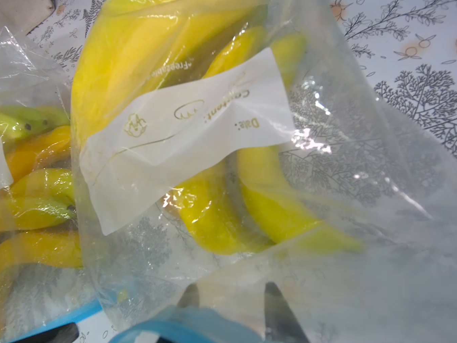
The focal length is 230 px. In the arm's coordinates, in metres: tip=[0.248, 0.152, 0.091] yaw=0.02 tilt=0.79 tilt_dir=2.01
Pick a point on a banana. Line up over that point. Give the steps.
Banana: pixel (48, 248)
Spot straight below the gripper: (270, 266)
Offset right in the picture ≈ -0.203 m
Offset up in the picture ≈ 0.006 m
Picture right, in the arm's axes = (cos(yaw), sin(yaw)) = (cos(0.02), sin(0.02)) = (1.000, 0.020)
Picture up, in the arm's axes = (-sin(yaw), cos(yaw)) = (-0.020, 1.000)
Move = offset right × picture right + offset up × picture up = -0.203 × (1.000, 0.020) + 0.006 × (-0.020, 1.000) = (-0.203, 0.002) m
Target = tip + move = (0.248, 0.152) + (-0.203, 0.002) = (0.045, 0.154) m
Distance to move = √((-0.203)² + 0.002²) = 0.203 m
Lined up to begin with (within 0.02 m)? 0.203 ≥ 0.02, so no
